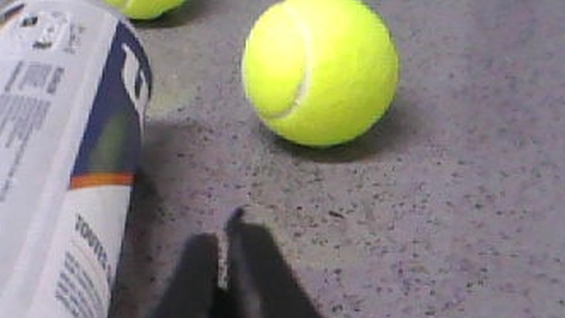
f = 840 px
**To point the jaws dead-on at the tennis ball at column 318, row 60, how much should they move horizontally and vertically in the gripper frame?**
Right by 0.037 m, then down by 0.045 m

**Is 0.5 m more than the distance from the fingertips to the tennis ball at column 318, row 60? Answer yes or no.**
Yes

